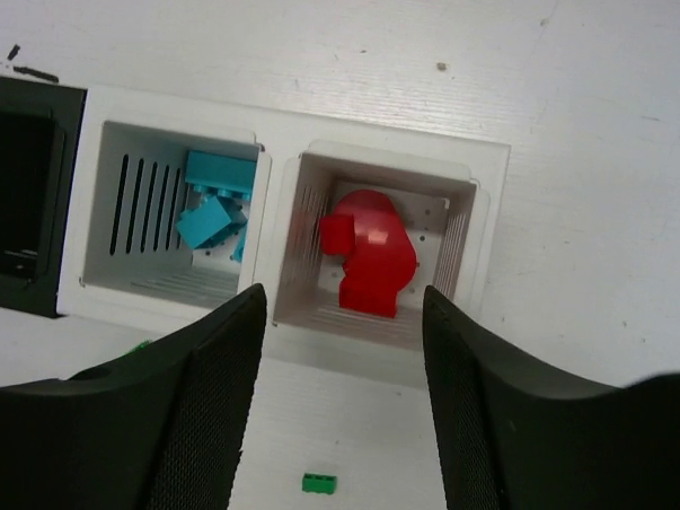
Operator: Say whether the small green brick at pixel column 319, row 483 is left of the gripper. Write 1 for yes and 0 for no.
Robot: 1
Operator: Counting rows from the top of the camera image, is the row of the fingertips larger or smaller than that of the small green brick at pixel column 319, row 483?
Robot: smaller
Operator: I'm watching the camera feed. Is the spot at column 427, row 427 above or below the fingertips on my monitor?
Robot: below
